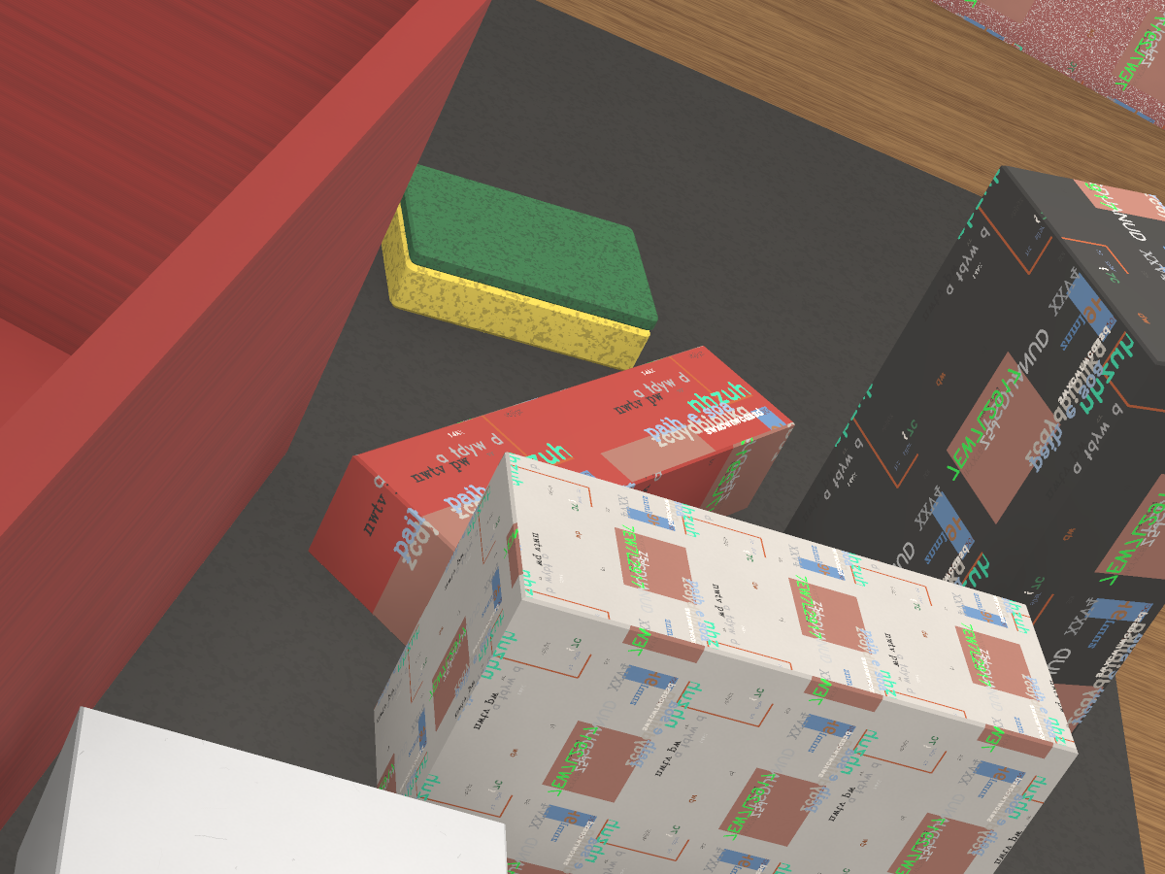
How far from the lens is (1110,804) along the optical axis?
0.857 meters

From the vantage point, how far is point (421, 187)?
936mm

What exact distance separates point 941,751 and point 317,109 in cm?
23.0

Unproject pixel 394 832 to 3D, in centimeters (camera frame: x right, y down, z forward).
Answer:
(-4.4, 9.4, 62.5)

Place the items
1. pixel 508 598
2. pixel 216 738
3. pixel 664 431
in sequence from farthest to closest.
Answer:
pixel 664 431
pixel 216 738
pixel 508 598

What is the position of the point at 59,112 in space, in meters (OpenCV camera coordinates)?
(-0.153, -0.095, 0.771)

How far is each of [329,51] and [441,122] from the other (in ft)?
0.982

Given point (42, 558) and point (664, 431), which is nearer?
point (42, 558)

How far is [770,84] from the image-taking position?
301.3 centimetres

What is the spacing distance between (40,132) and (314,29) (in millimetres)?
95

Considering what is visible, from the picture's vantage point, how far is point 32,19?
75.9 cm

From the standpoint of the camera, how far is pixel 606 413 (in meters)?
0.841

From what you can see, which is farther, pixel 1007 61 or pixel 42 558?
pixel 1007 61

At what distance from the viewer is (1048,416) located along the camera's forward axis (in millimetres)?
754

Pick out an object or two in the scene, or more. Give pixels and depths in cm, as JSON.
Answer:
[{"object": "sponge", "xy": [518, 269], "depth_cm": 91.9}]

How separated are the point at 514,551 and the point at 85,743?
0.388 feet

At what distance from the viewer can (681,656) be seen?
658mm

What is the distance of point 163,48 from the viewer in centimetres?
75.3
